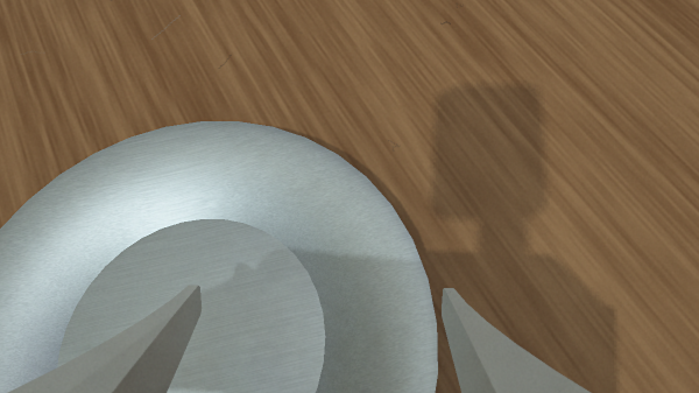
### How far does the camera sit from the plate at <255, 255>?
0.16 m

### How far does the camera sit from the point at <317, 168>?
0.16 m

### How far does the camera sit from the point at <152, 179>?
0.17 m

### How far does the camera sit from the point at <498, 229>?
0.16 m

